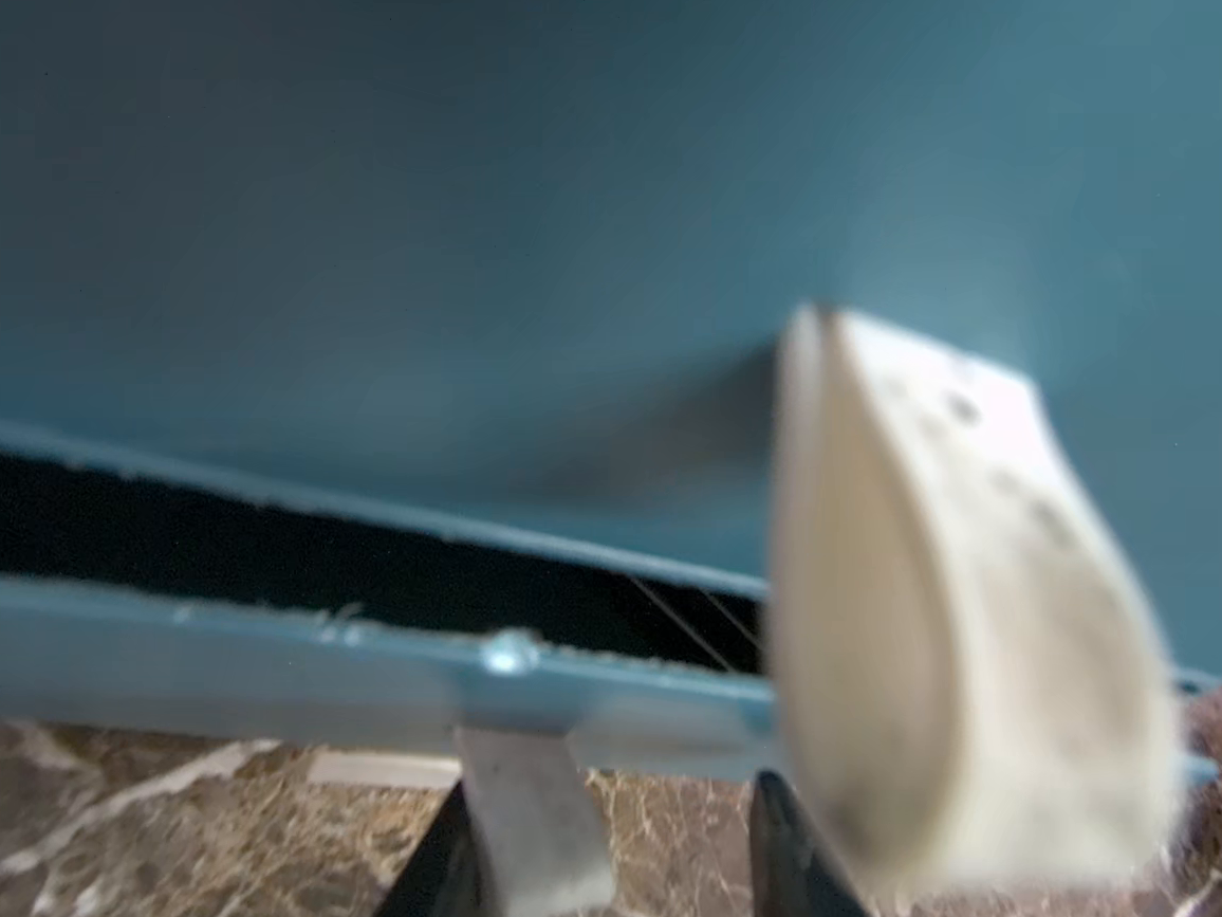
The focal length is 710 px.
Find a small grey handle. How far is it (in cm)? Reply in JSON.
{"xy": [533, 824], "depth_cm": 8.4}
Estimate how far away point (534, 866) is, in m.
0.08
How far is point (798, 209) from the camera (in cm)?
3.9
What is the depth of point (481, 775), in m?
0.09
